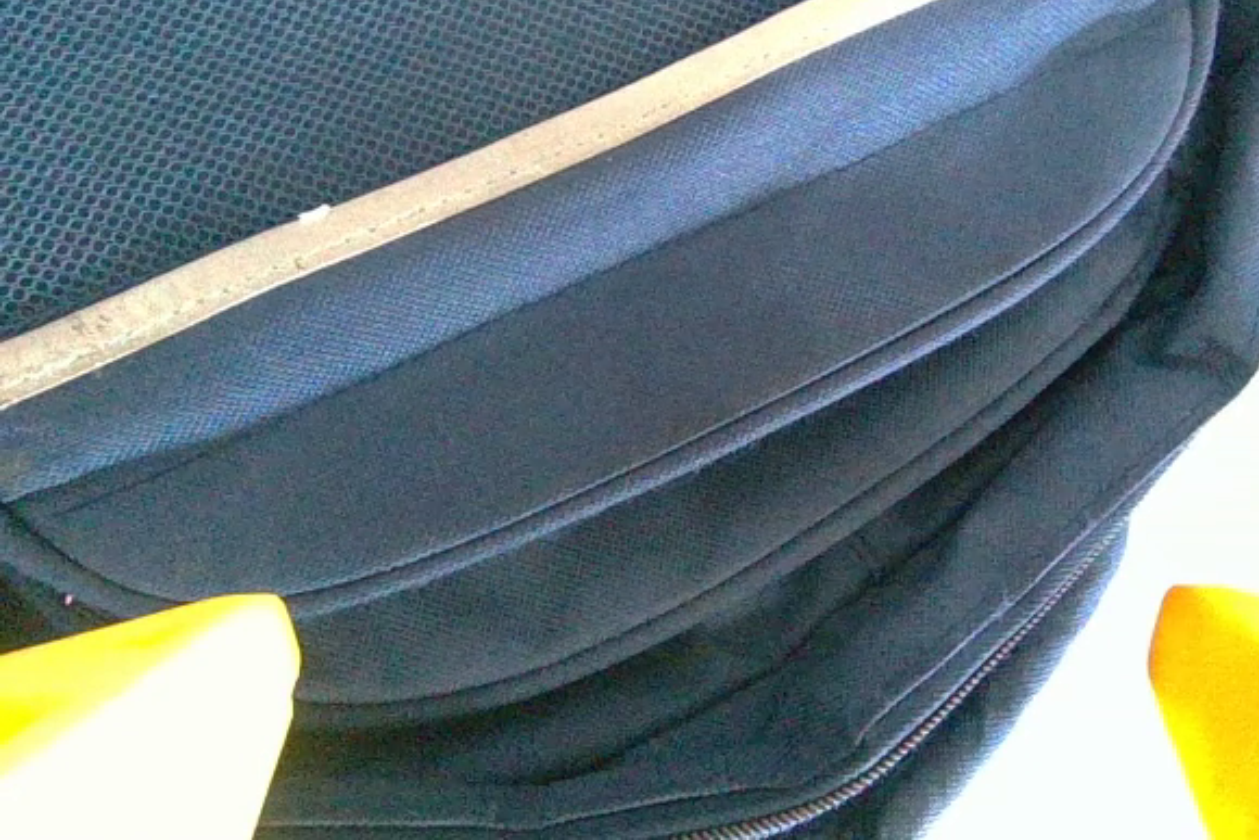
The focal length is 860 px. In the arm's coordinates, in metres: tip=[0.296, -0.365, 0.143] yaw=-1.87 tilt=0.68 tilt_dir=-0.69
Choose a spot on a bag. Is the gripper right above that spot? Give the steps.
Bag: pixel (673, 287)
Where the gripper would land: (619, 580)
Offset right in the image: about 0.004 m
Offset up in the image: about 0.047 m
Image right, in the arm's axes = (cos(yaw), sin(yaw)) = (cos(-1.87), sin(-1.87)) = (-0.295, -0.956)
Image up, in the arm's axes = (-sin(yaw), cos(yaw)) = (0.956, -0.295)
Move = offset right * image right + offset up * image up = 0.004 * (-0.295, -0.956) + 0.047 * (0.956, -0.295) = (0.044, -0.018) m
Goal = tip + move = (0.296, -0.365) + (0.044, -0.018) = (0.340, -0.383) m
Length of the move = sqrt(0.044^2 + (-0.018)^2) = 0.048 m
Lined up (within 0.02 m)? 0.048 >= 0.02, so no
